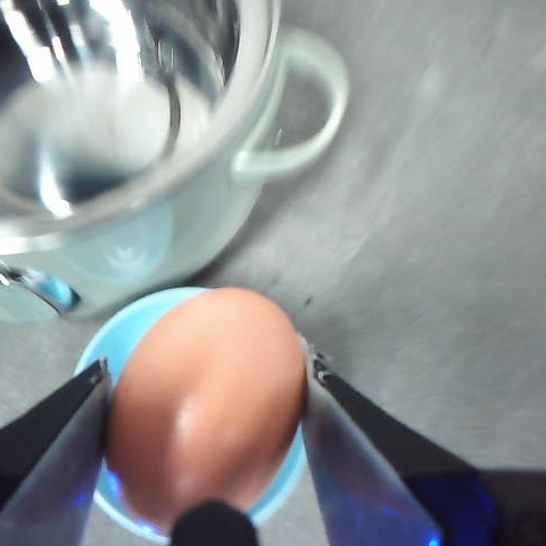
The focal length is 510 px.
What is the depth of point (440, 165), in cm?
34.8
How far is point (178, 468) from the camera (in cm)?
10.0
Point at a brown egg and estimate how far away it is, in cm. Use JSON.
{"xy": [211, 391], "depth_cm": 10.4}
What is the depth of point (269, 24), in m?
0.225
